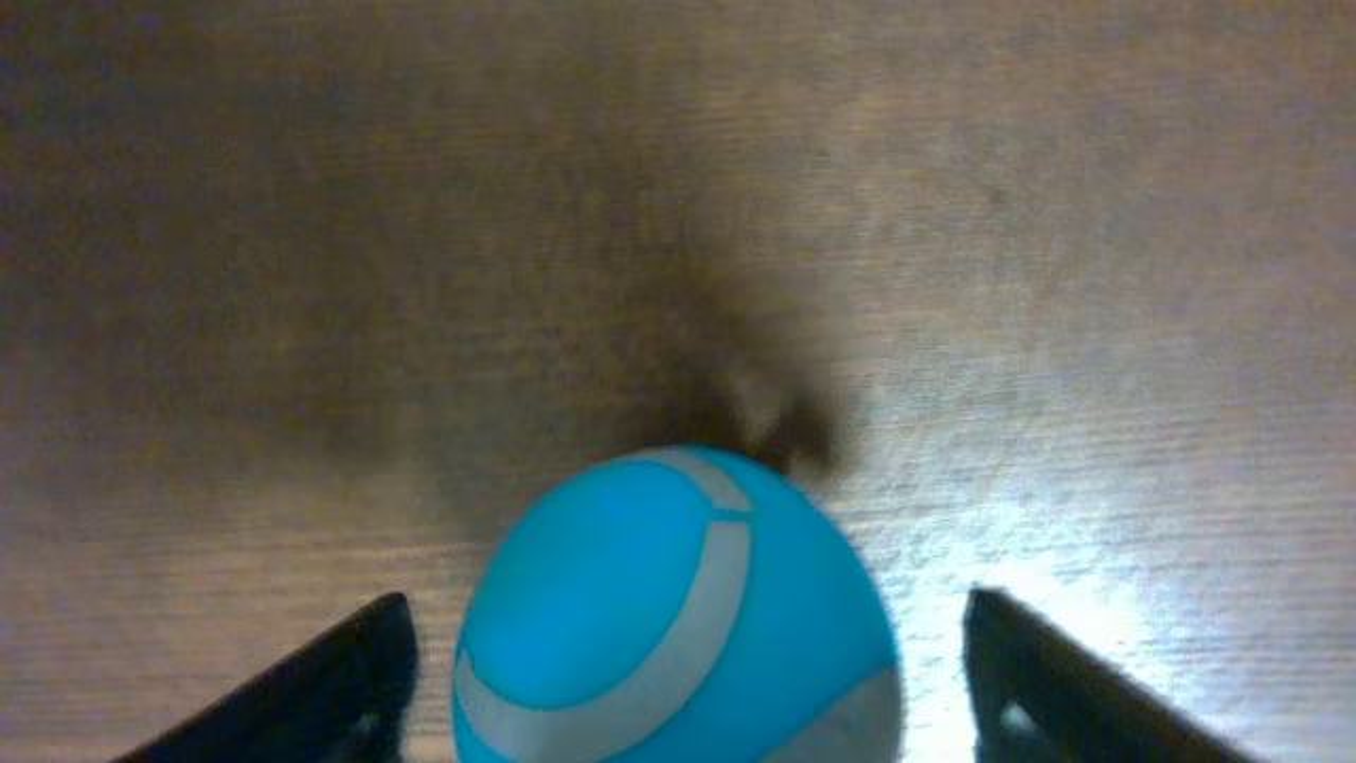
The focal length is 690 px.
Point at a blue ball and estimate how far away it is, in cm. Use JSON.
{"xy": [674, 639], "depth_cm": 6.8}
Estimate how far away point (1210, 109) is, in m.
0.109
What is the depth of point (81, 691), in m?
0.132
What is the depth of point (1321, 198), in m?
0.111
